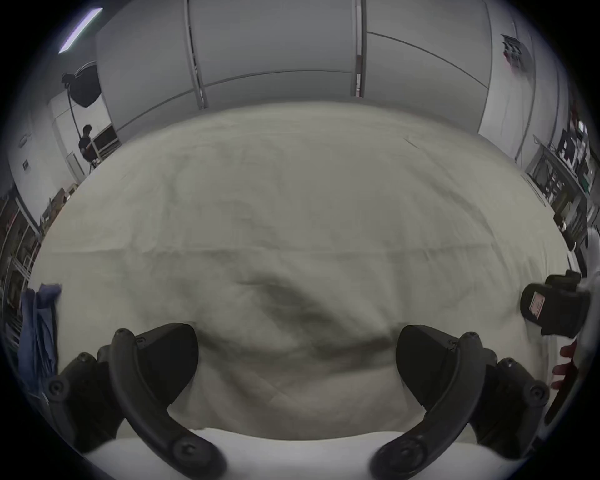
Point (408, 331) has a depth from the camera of 0.068 m.
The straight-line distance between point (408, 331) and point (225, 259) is 0.107 m.
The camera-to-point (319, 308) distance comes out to 0.083 m.
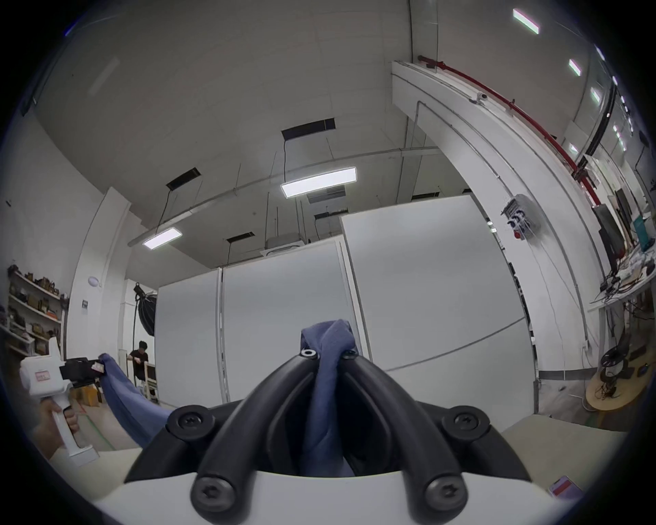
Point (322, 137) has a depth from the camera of 4.010 m.
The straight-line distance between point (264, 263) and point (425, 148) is 4.156 m.
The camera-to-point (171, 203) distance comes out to 4.530 m.
